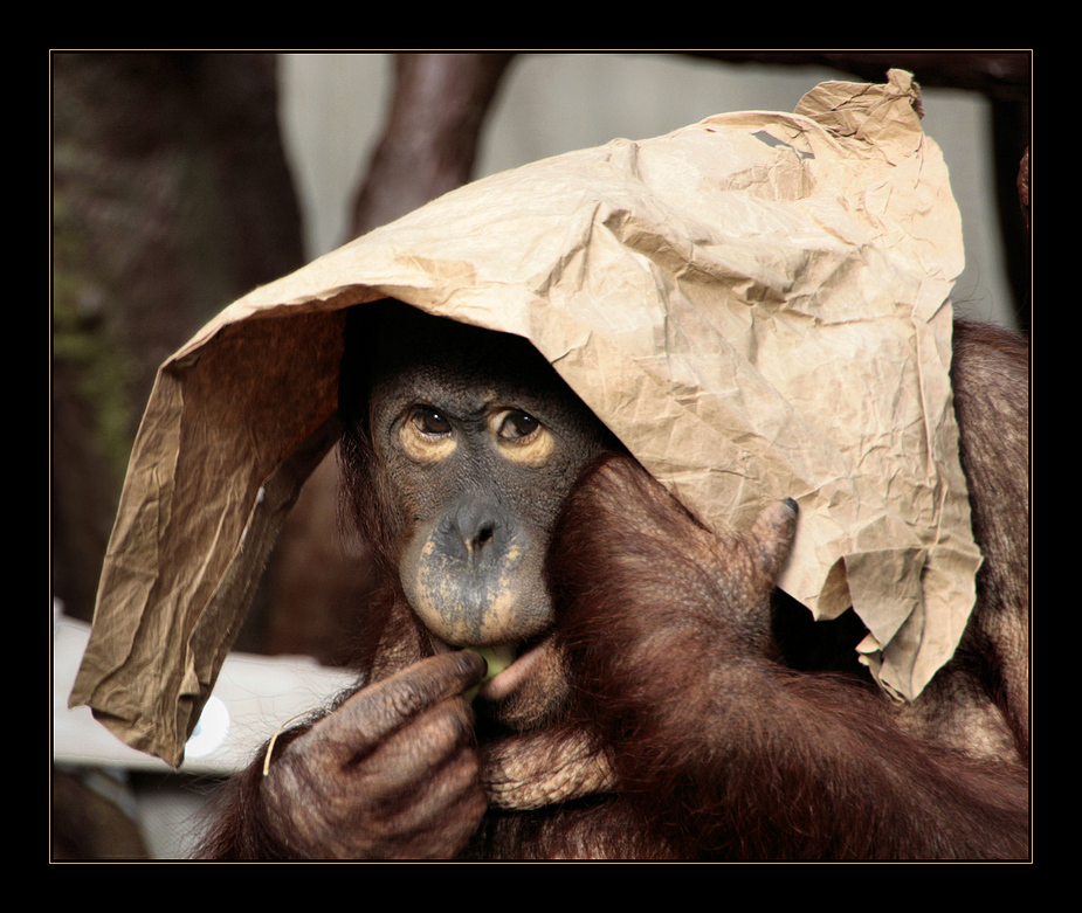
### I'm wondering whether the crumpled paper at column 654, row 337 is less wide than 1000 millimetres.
yes

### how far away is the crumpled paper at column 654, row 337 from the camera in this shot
1.029 metres or so.

